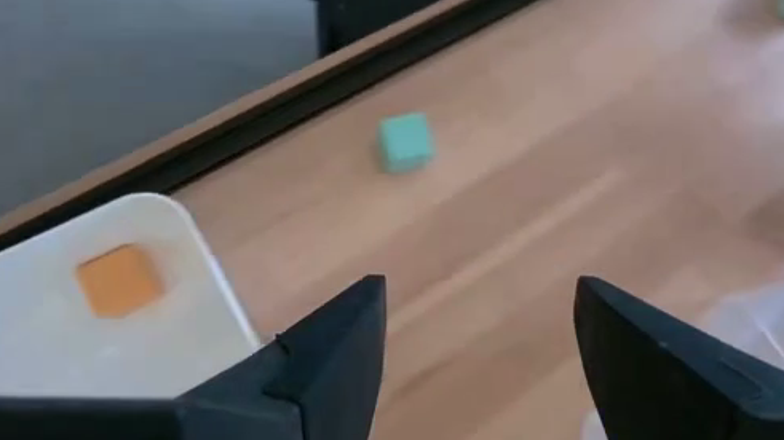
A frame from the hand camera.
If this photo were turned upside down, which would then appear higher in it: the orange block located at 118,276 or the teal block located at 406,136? the orange block
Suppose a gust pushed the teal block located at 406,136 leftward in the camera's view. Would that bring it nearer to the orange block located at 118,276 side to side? yes
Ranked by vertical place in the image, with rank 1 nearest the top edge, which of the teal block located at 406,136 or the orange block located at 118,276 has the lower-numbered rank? the teal block
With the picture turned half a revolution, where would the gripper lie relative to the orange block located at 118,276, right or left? left
